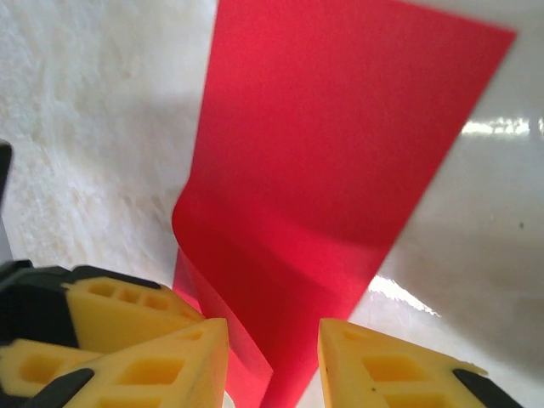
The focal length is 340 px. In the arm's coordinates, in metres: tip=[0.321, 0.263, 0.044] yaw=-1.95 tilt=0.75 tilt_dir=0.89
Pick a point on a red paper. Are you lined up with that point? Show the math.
Red paper: pixel (338, 102)
Going straight down, the gripper lands at: (334, 292)
Gap right in the image ≈ 0.000 m
Gap up in the image ≈ 0.062 m
Image right, in the arm's axes = (cos(yaw), sin(yaw)) = (cos(-1.95), sin(-1.95)) = (-0.370, -0.929)
Image up, in the arm's axes = (-sin(yaw), cos(yaw)) = (0.929, -0.370)
Move = gap right × image right + gap up × image up = 0.000 × (-0.370, -0.929) + 0.062 × (0.929, -0.370) = (0.058, -0.023) m
New position = tip + move = (0.321, 0.263) + (0.058, -0.023) = (0.379, 0.240) m
Distance to move = √(0.058² + (-0.023)²) = 0.062 m
Lined up (within 0.02 m)? 0.062 ≥ 0.02, so no
